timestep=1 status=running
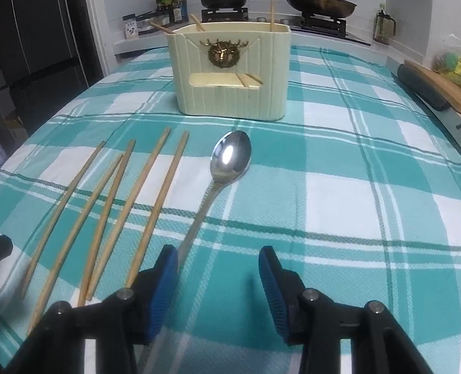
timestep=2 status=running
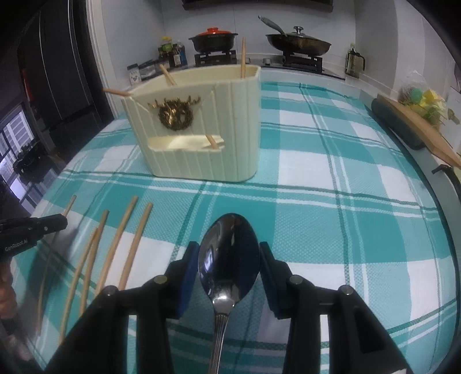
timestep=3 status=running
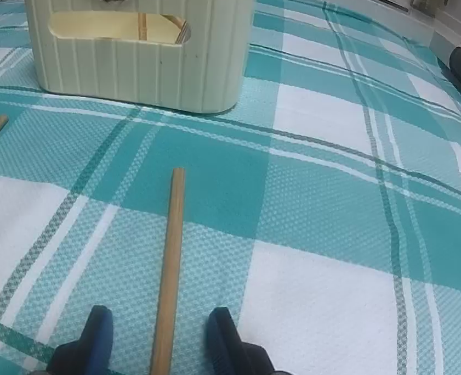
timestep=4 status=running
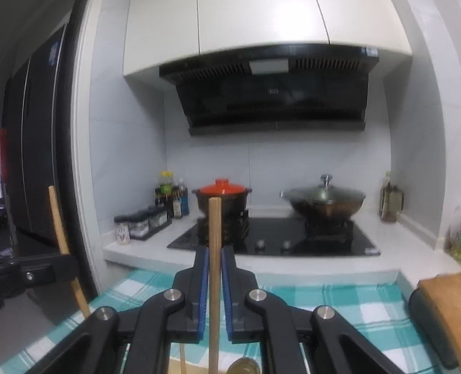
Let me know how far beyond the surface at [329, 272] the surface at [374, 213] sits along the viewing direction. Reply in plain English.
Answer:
The surface at [374, 213] sits deeper in the scene than the surface at [329, 272], by 18.1 inches.
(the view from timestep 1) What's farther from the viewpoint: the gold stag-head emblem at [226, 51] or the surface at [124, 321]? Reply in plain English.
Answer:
Comparing the surface at [124, 321] and the gold stag-head emblem at [226, 51], the more distant object is the gold stag-head emblem at [226, 51].
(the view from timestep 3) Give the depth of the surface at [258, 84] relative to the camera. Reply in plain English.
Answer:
Seen from the camera, the surface at [258, 84] lies at a depth of 10.8 inches.
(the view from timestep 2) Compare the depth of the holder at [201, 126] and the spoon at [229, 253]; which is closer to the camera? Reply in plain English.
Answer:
Comparing the holder at [201, 126] with the spoon at [229, 253], the nearer to the camera is the spoon.
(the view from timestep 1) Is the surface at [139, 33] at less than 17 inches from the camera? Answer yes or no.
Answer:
No
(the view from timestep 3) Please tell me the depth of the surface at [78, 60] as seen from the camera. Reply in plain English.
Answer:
The distance between the camera and the surface at [78, 60] comes out to 8.0 inches.
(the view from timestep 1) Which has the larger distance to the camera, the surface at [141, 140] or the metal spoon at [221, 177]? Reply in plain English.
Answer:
For the surface at [141, 140] versus the metal spoon at [221, 177], the deeper object is the surface at [141, 140].
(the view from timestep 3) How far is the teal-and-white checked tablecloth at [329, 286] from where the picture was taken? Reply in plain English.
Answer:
In camera coordinates, the teal-and-white checked tablecloth at [329, 286] has a depth of 5.7 inches.
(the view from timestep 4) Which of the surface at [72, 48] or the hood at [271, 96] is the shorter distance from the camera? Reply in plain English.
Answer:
Between the hood at [271, 96] and the surface at [72, 48], the nearer to the camera turns out to be the surface at [72, 48].
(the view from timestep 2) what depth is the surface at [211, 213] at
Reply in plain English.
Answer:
The surface at [211, 213] lies at roughly 7.6 inches from the camera.
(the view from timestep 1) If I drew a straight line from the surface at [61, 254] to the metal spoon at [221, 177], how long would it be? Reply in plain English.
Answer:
Going straight from the surface at [61, 254] to the metal spoon at [221, 177] covers 6.8 inches.
